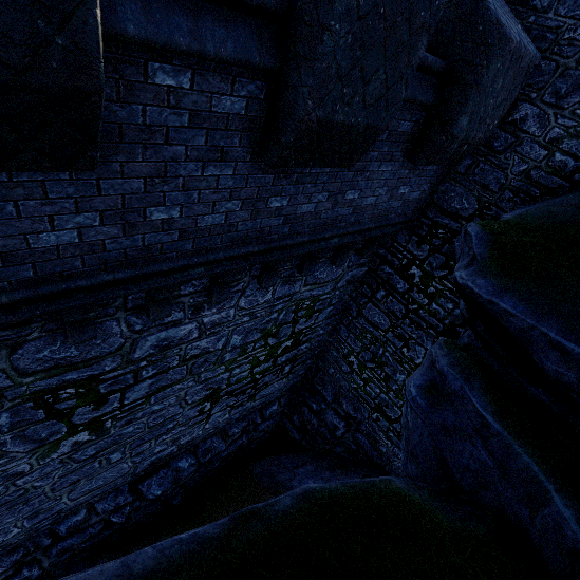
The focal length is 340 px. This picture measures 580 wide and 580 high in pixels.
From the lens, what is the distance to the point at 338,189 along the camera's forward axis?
5.02 meters

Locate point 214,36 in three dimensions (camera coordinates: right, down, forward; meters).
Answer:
(-0.56, -1.91, 2.69)

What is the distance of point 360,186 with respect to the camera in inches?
210

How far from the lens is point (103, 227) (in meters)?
3.17

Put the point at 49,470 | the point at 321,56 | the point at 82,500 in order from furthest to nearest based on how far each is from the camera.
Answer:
the point at 82,500
the point at 49,470
the point at 321,56

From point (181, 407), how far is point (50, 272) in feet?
17.7

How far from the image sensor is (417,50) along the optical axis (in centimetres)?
341

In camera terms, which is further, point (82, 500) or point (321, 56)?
point (82, 500)

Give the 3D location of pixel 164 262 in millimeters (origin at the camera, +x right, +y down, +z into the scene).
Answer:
(-1406, -295, 3855)

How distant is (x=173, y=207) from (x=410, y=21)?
2.76m

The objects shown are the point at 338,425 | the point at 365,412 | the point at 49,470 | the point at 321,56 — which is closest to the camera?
the point at 321,56

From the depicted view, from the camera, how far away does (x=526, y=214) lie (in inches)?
195

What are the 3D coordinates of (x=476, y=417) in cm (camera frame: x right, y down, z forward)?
(207, 142, 361)

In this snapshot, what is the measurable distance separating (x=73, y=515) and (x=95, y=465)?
2.11 meters

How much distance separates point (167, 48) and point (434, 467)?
213 inches

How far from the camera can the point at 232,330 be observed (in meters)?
6.83

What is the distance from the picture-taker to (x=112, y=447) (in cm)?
696

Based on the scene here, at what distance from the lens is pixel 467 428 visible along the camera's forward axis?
3.67 m

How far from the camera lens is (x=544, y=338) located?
3.42 metres

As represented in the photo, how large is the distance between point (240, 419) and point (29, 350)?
25.3 ft

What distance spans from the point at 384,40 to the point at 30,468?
7871mm

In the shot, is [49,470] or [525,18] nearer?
[525,18]

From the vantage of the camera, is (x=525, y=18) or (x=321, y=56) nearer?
(x=321, y=56)
